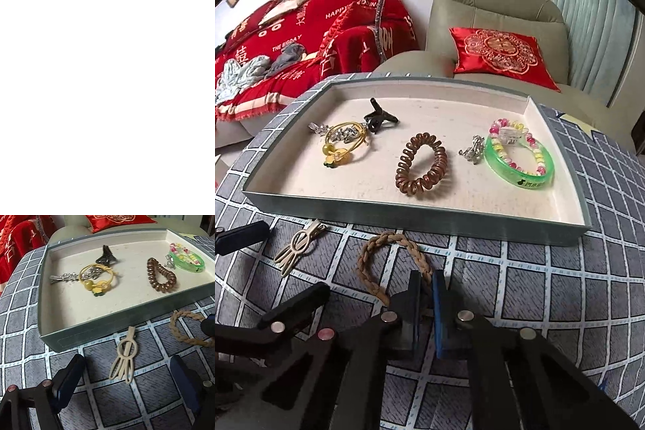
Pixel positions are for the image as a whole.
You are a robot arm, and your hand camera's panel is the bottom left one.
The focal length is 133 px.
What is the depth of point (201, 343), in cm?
13.1
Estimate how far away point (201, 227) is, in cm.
121.0
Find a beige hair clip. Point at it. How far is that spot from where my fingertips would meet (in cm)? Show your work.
Where the fingertips would meet: pixel (126, 355), depth ≈ 13.1 cm
Beige hair clip: pixel (125, 356), depth ≈ 11.9 cm
Forward = object depth − fingertip depth = 11.9 − 13.1 = -1.2 cm
Right of the fingertips ≈ -0.1 cm
Down from the fingertips ≈ -0.2 cm
Distance = √(forward² + right² + down²) = √((-1.2)² + (-0.1)² + (-0.2)²) = 1.2 cm
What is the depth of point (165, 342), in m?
0.133
